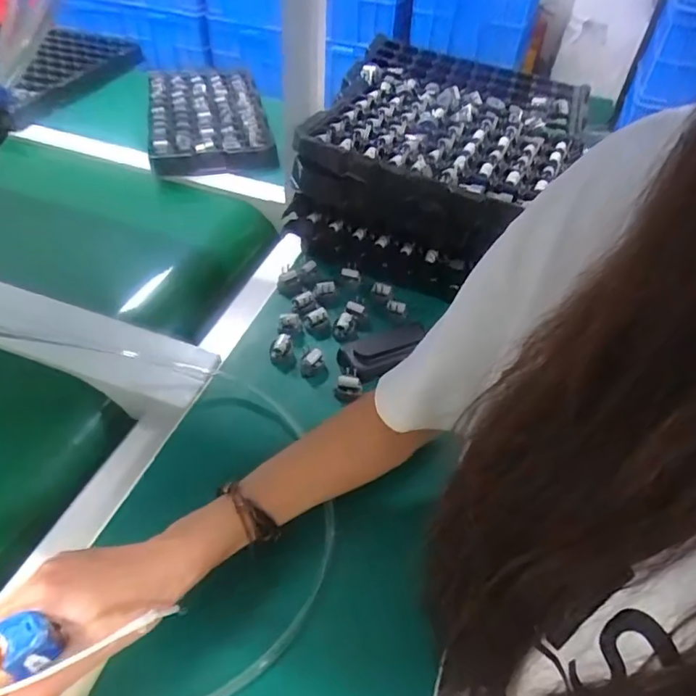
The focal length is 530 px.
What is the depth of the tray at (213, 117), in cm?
96.4
